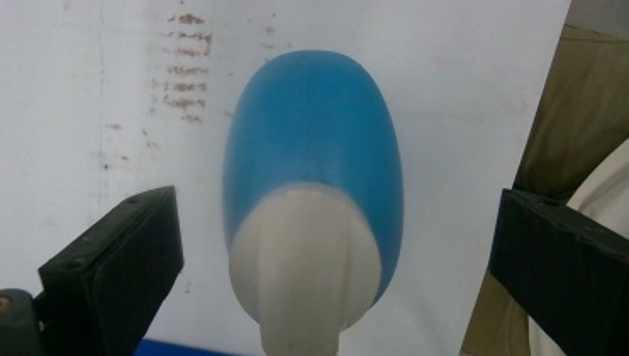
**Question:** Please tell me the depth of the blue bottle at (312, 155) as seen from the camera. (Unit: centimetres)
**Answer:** 8 centimetres

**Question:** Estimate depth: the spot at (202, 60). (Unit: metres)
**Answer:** 0.25 metres

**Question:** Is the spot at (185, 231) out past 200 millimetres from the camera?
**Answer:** yes

